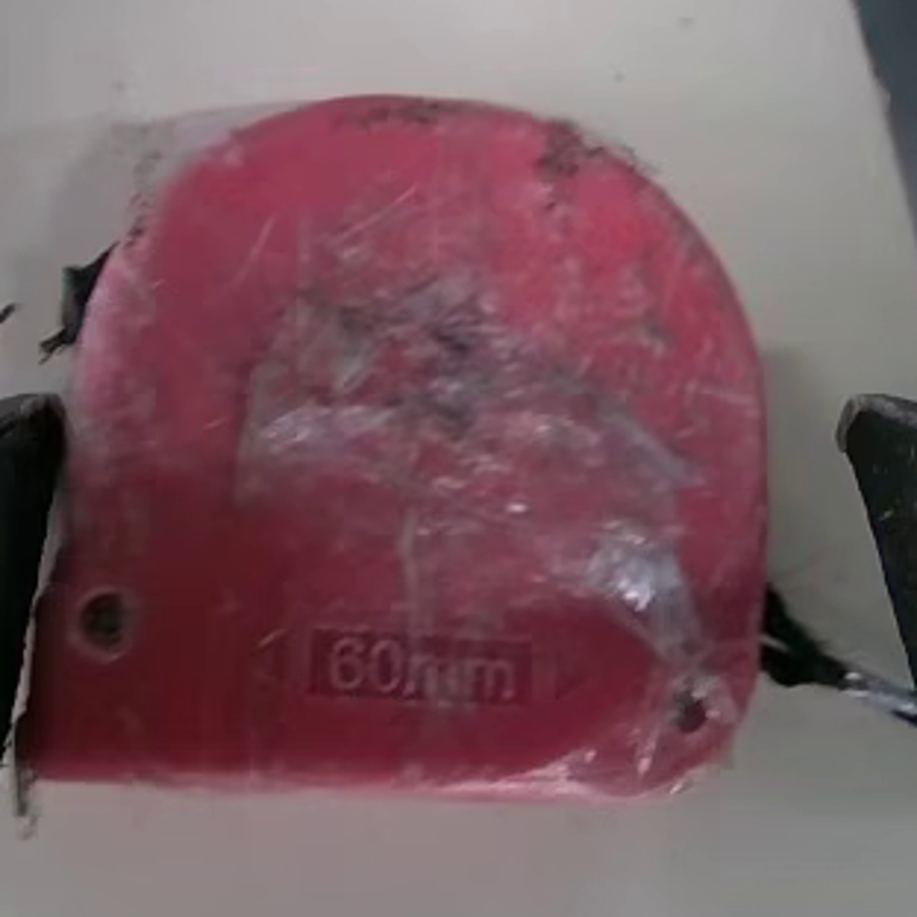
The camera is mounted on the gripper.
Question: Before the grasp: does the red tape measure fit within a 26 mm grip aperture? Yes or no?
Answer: No

